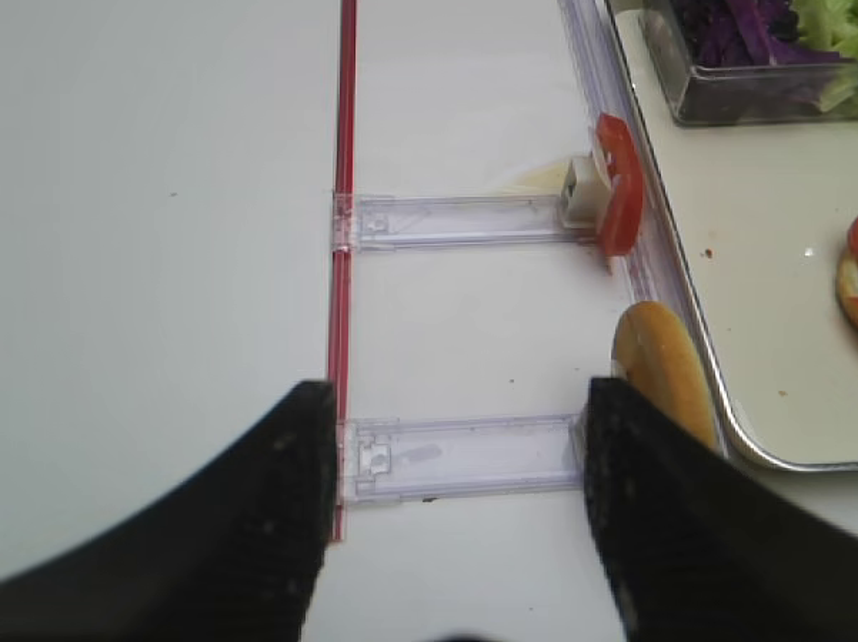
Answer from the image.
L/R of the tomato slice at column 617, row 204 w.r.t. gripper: right
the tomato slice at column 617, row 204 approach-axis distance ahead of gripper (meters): 0.245
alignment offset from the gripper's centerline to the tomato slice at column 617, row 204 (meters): 0.083 right and 0.032 down
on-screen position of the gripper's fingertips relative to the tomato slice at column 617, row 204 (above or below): below
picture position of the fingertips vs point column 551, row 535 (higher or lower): higher
